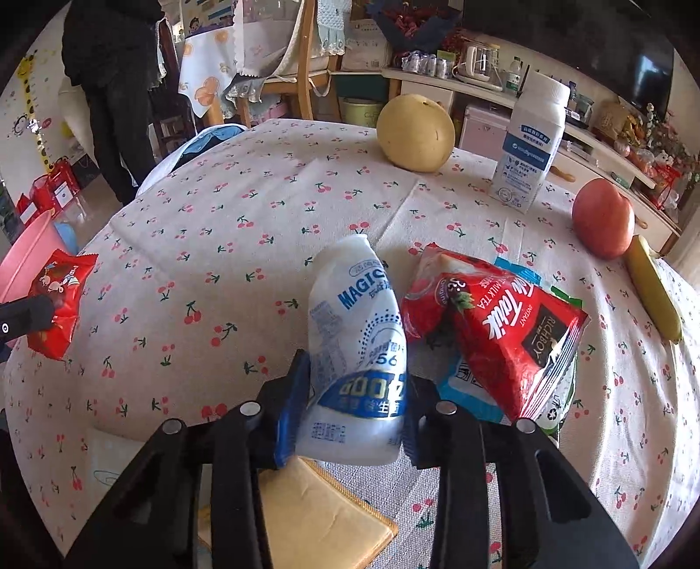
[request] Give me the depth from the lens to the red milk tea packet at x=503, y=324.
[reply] Depth: 3.8 in.
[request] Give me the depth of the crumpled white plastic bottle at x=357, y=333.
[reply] Depth: 3.5 in.
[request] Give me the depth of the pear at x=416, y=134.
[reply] Depth: 8.2 in.
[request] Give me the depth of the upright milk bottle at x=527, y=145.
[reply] Depth: 6.6 in.
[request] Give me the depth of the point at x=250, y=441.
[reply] Depth: 2.5 in.
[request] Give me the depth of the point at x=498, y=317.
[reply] Depth: 3.9 in.
